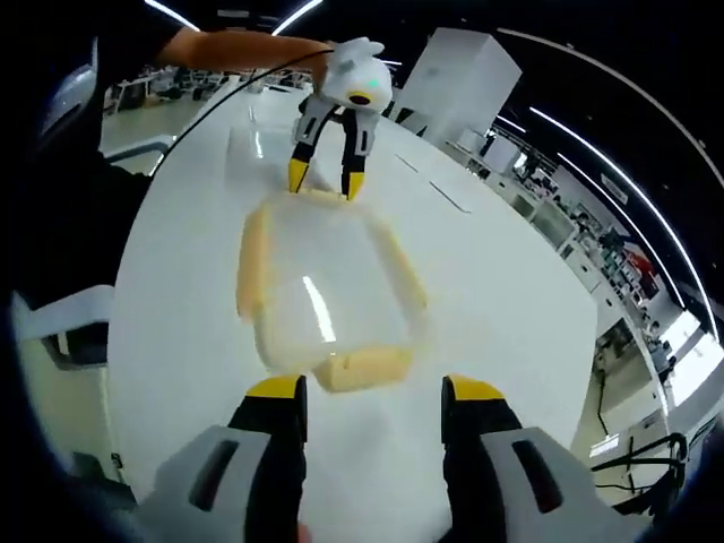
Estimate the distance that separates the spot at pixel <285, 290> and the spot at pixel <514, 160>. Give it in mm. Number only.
2801
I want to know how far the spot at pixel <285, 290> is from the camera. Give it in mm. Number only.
178
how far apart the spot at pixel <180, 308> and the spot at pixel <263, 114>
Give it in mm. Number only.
674
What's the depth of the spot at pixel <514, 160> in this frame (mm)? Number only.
2075
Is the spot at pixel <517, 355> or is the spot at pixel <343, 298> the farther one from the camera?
spot at pixel <517, 355>
